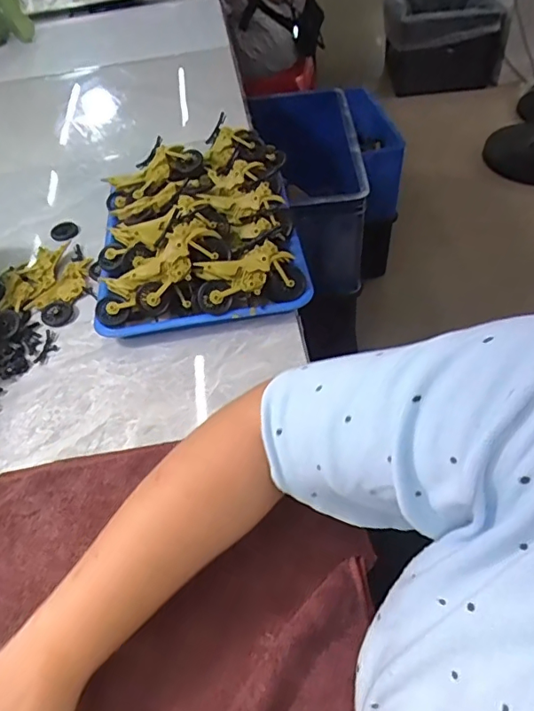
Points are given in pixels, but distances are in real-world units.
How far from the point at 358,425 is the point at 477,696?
140mm

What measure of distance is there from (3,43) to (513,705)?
1725 millimetres

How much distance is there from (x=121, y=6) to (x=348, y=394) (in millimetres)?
1750

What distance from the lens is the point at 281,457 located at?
0.353m

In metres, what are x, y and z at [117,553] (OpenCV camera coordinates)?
(-0.098, 0.130, 0.344)

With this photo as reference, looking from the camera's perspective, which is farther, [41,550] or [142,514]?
[41,550]

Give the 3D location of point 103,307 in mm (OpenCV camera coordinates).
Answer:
(-187, -55, 601)

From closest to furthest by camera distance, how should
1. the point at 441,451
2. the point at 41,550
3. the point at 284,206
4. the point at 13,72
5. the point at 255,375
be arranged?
1. the point at 441,451
2. the point at 41,550
3. the point at 255,375
4. the point at 284,206
5. the point at 13,72

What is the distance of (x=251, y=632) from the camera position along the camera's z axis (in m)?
0.401

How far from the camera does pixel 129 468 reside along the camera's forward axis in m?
0.492

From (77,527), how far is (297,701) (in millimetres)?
230

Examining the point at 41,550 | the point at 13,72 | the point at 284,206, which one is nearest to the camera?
the point at 41,550

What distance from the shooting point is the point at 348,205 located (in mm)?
934

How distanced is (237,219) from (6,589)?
1.503 feet

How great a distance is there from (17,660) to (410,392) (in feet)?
0.940

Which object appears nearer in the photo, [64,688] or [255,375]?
[64,688]

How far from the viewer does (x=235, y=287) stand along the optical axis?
573mm

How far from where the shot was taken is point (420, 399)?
0.270 m

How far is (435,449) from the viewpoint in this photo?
26.7cm

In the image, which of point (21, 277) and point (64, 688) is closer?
point (64, 688)

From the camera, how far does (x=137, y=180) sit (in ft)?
2.372

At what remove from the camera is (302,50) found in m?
1.912

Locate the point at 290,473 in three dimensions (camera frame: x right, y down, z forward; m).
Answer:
(0.016, 0.080, 0.355)
